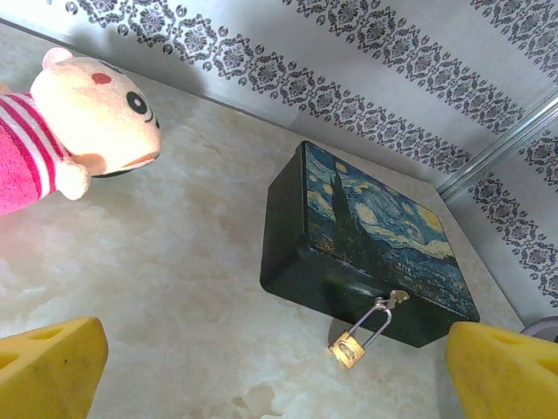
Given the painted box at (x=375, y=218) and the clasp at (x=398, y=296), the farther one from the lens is the painted box.
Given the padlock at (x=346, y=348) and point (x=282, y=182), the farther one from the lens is point (x=282, y=182).
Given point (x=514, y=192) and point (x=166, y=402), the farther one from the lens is point (x=514, y=192).
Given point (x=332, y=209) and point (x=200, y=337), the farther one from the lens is point (x=332, y=209).
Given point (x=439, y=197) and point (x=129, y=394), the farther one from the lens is point (x=439, y=197).
